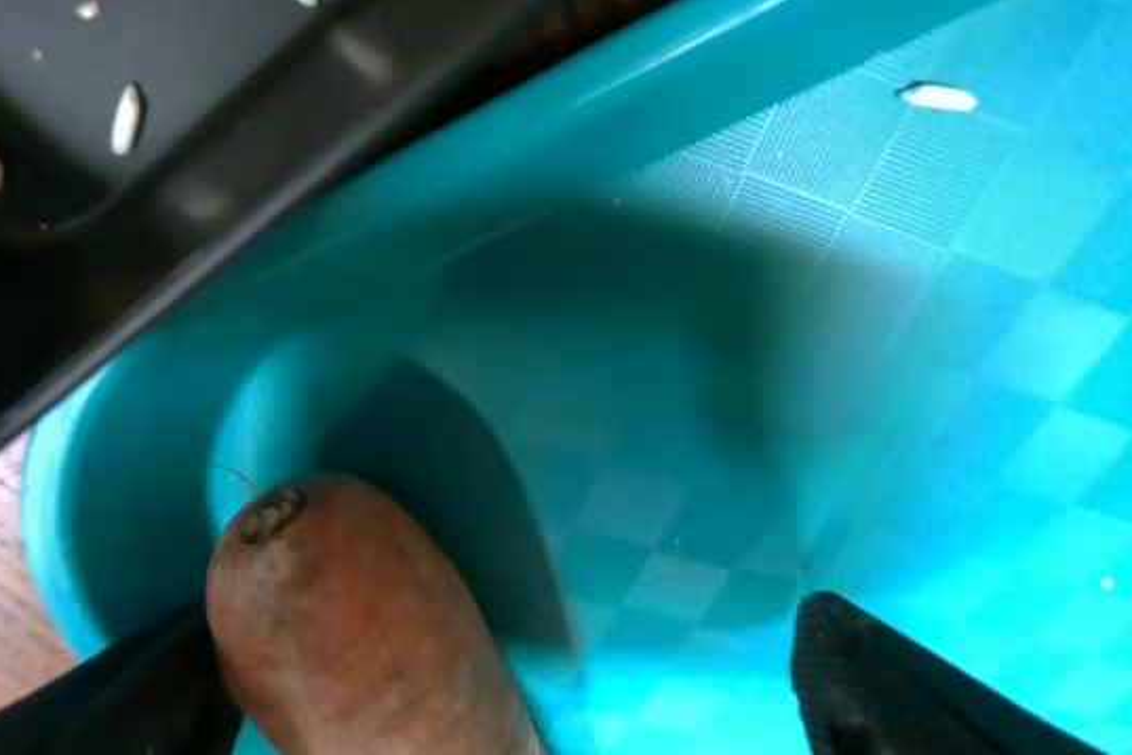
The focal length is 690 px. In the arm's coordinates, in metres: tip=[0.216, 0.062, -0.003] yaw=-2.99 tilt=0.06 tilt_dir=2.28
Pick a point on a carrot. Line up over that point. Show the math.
Carrot: pixel (365, 671)
Where the gripper would land: (521, 583)
Gap right in the image ≈ -0.018 m
Gap up in the image ≈ 0.011 m, after correcting for the viewing angle (in raw pixels, the point is below the landing spot)
Image right, in the arm's axes = (cos(yaw), sin(yaw)) = (cos(-2.99), sin(-2.99)) = (-0.989, -0.151)
Image up, in the arm's axes = (-sin(yaw), cos(yaw)) = (0.151, -0.989)
Move = gap right * image right + gap up * image up = -0.018 * (-0.989, -0.151) + 0.011 * (0.151, -0.989) = (0.019, -0.008) m
Target = tip + move = (0.216, 0.062) + (0.019, -0.008) = (0.235, 0.054) m
Distance to move = sqrt(0.019^2 + (-0.008)^2) = 0.021 m
Lined up before the move (within 0.02 m)? 0.021 >= 0.02, so no
